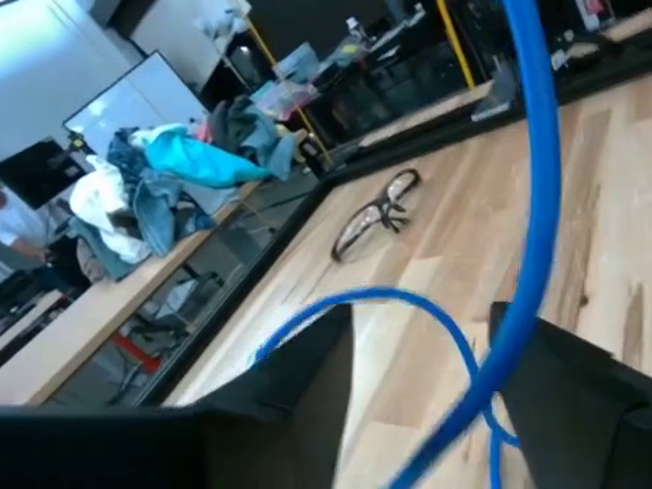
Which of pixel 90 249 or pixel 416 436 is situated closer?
pixel 416 436

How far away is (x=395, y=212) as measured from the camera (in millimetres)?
514

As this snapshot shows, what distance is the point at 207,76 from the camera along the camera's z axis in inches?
179.99

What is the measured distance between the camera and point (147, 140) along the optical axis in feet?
4.546

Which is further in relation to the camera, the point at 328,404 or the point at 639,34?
the point at 639,34

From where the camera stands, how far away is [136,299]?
114.9 cm

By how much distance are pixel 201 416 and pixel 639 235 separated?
1.018ft

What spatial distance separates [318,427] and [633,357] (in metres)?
0.212

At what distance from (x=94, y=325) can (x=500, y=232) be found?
1.095 metres

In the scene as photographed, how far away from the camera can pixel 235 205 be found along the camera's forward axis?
4.519 ft

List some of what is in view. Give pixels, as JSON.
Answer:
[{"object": "blue strand", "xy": [524, 272]}]

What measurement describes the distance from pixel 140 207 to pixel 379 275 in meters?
1.040

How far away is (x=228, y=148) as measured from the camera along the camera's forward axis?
142.5cm

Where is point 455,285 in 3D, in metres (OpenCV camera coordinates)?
(0.105, 0.033, 0.346)

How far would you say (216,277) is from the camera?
350.1cm

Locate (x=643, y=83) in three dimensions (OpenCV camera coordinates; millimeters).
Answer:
(303, -155, 389)

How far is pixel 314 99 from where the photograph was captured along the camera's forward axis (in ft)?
7.390
